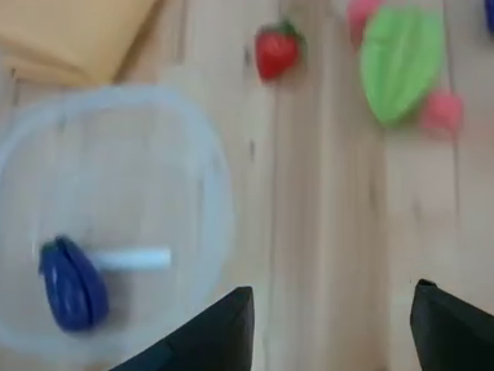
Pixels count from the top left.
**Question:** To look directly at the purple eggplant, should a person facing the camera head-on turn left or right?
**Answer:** right

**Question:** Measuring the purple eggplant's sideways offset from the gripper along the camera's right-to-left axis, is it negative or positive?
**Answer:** positive

